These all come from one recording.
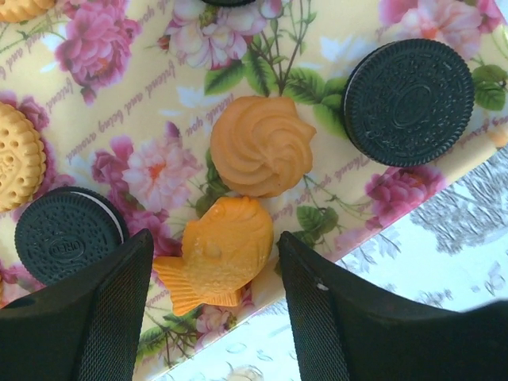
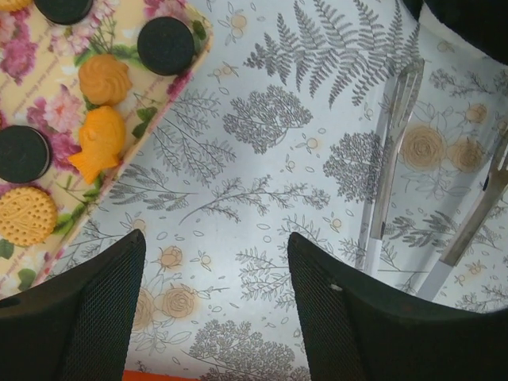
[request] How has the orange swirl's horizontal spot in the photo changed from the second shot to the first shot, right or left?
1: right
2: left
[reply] 1
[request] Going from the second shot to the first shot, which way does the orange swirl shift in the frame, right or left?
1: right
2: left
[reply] 1
